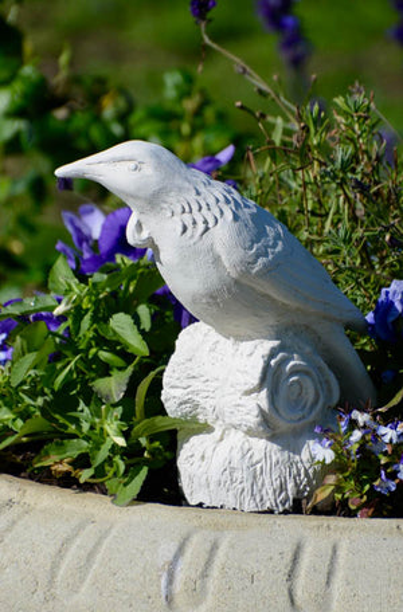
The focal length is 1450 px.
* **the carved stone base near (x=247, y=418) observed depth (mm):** 1115
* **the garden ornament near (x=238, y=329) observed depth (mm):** 1125
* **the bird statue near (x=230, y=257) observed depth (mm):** 1076
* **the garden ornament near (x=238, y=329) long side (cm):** 29.3
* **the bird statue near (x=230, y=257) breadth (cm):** 9.5
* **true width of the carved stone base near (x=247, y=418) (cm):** 13.1
